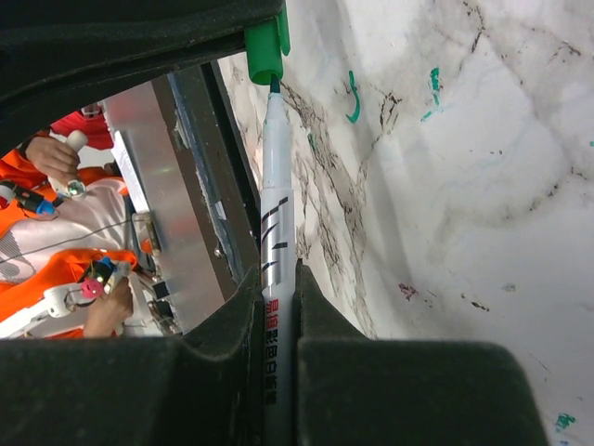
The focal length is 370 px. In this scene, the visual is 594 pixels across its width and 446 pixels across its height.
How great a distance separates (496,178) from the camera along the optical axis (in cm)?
9.9

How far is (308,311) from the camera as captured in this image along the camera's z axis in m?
0.10

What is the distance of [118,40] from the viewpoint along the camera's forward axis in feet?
0.29

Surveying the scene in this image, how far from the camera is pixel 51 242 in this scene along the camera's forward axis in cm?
93.3

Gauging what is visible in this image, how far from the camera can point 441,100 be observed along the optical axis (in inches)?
4.17

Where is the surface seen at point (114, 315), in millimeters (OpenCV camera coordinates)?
(-470, 229, 918)

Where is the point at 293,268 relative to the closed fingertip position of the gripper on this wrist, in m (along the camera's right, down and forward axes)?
(0.004, -0.007, -0.042)

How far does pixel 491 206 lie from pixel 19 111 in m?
0.13

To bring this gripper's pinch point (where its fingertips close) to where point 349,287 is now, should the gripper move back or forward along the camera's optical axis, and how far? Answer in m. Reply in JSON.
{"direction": "forward", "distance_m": 0.029}

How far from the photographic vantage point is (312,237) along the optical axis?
0.19 m

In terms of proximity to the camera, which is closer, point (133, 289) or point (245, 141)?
point (245, 141)

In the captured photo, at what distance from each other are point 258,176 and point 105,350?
0.20 meters

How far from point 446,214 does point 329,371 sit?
9.7cm

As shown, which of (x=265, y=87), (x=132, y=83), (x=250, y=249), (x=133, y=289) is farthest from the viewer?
(x=133, y=289)

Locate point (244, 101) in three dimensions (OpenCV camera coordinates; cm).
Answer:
(-3.2, -7.1, 21.0)

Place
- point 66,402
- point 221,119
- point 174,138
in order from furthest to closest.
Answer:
1. point 174,138
2. point 221,119
3. point 66,402

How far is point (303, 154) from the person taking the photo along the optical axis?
175 millimetres

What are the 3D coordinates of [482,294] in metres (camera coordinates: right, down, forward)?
(0.058, 0.022, 0.115)

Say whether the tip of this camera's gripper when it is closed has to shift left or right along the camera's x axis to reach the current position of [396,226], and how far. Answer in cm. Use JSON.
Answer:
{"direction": "right", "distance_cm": 4.3}

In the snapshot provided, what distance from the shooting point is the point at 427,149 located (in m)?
0.12

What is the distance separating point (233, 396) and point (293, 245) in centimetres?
5.7

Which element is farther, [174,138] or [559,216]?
[174,138]

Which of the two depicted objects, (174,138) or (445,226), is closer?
(445,226)

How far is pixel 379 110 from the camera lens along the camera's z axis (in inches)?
5.00

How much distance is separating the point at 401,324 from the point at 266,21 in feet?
0.41

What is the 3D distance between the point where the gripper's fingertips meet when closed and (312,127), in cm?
6.6

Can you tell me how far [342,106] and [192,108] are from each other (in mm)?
190
